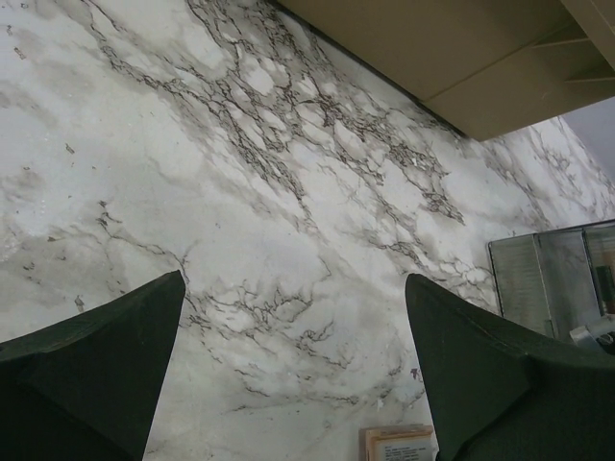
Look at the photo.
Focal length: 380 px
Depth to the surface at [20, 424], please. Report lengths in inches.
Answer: 2.6 in
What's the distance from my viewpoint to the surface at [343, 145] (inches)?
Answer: 12.5 in
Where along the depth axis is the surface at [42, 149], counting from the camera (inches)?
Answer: 7.6 in
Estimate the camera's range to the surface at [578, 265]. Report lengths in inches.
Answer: 17.9 in
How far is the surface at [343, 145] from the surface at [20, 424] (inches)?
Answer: 11.2 in
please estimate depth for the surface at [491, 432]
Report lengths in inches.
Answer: 3.2 in
